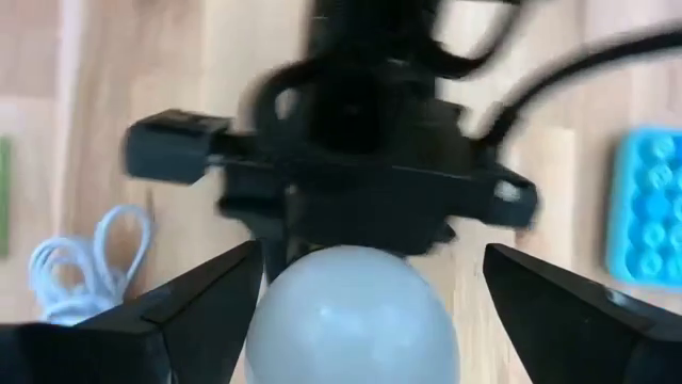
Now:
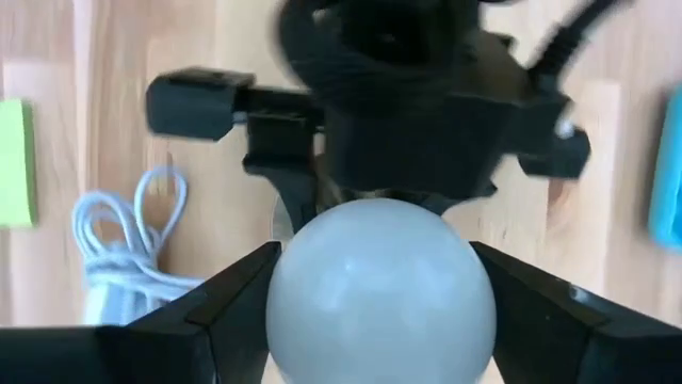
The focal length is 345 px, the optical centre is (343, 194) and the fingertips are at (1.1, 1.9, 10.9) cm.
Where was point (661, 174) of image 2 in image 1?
[614, 211]
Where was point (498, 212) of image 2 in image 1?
[469, 248]
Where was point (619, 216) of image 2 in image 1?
[580, 248]
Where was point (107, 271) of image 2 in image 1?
[68, 314]
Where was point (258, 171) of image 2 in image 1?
[233, 214]
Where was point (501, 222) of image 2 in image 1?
[472, 257]
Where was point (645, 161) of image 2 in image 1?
[600, 199]
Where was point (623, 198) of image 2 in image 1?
[583, 232]
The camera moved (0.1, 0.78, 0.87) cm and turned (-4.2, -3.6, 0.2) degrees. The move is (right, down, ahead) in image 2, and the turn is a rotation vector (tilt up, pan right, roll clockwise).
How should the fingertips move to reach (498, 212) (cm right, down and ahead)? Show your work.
In image 1: (469, 248)
Lens distortion: small
Corrected for the turn = (469, 248) rotated by (4.2, 3.6, -0.2) degrees = (493, 223)
Disparity in y = 223 - 212 = 11 px
Pixels from centre = 223 - 194 = 29 px
Depth = (focal length * move down - pixels from centre * move ahead) / disparity = (345 * 0.78 - 29 * 0.87) / 11 = (269.1 - 25.23) / 11 = 243.87 / 11 = 22.2 cm
Right of the camera = (x - centre x) * depth / focal length = (498 - 343) * 22.2 / 345 = 10.0 cm
Down from the camera = (y - centre y) * depth / focal length = (212 - 194) * 22.2 / 345 = 1.2 cm
Offset = (right, down, depth) - fingertips = (10.0, 1.2, 22.2) - (1.1, 1.9, 10.9) = (8.9, -0.7, 11.3) cm
Between the fingers? no
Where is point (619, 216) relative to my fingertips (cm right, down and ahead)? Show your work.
In image 1: (580, 248)
Lens distortion: small
Corrected for the turn = (580, 248) rotated by (4.2, 3.6, -0.2) degrees = (611, 223)
Disparity in x = 611 - 619 = -8 px, too small to triangulate
Estimated depth ~ 23.1 cm
Right of the camera ~ 18.7 cm
Down from the camera ~ 1.4 cm
Offset = (right, down, depth) - fingertips = (18.7, 1.4, 23.1) - (1.1, 1.9, 10.9) = (17.6, -0.5, 12.2) cm
Between the fingers? no
